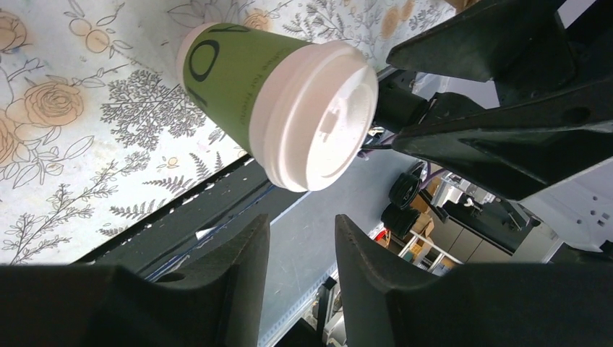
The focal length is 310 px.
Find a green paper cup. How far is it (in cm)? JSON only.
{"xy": [284, 90], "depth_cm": 14.8}
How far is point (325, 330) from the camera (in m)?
0.932
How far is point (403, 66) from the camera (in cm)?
20.4
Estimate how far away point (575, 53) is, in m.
0.160
